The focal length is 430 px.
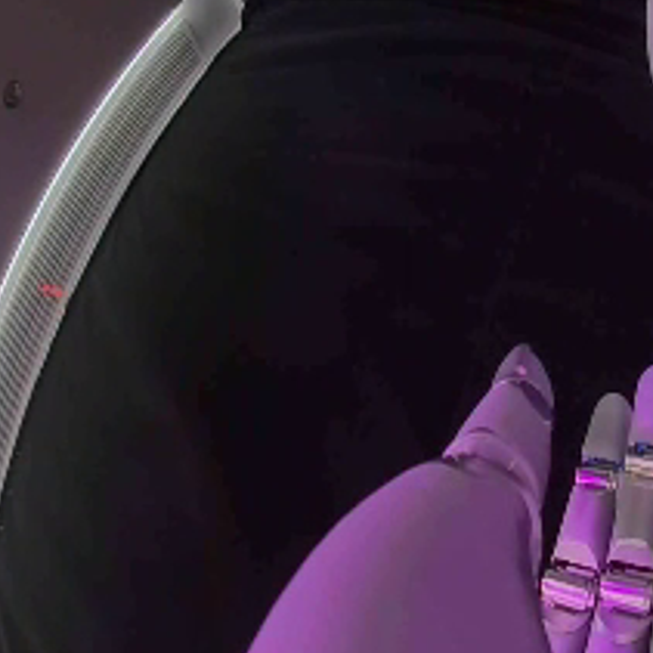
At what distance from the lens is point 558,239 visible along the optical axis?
0.685m

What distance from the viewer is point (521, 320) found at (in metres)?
0.654

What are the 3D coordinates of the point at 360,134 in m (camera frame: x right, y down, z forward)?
(0.058, -0.351, 0.971)

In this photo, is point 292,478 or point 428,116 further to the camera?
point 428,116

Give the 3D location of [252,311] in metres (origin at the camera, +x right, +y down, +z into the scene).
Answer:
(-0.149, -0.028, 0.883)

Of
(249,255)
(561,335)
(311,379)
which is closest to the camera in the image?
(561,335)

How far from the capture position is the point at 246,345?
2.812ft

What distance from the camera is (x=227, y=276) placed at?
0.952 m

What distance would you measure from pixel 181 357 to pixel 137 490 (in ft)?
0.769

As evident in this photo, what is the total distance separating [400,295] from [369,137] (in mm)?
359

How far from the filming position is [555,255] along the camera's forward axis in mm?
675

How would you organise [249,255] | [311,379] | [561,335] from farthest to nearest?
[249,255] > [311,379] > [561,335]

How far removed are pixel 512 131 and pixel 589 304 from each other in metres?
0.364

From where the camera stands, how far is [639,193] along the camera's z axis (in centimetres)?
66.4

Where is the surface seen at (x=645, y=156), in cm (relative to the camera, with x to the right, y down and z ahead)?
(59.8, -32.8, 69.0)

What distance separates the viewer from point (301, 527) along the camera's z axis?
67.4cm

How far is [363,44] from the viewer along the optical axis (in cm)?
114.0

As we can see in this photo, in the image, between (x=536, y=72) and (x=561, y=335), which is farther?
(x=536, y=72)

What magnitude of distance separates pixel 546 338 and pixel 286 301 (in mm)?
487

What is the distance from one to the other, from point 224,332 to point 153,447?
23.7 cm

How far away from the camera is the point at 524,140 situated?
79.8cm

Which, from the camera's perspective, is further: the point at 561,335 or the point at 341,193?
the point at 341,193

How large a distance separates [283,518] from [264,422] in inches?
5.74
